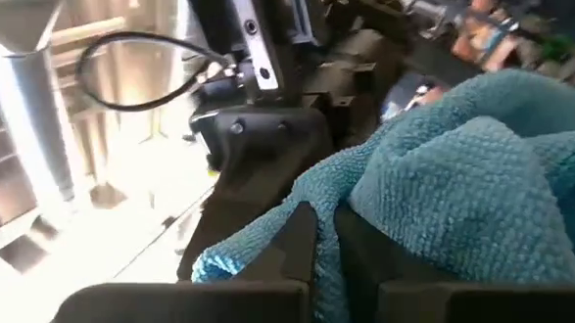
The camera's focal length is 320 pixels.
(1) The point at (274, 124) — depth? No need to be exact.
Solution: about 5 inches
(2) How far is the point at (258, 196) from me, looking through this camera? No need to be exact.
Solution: about 5 inches
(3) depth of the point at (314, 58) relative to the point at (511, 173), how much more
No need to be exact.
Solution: about 3 inches
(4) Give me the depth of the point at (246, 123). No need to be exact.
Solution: about 5 inches
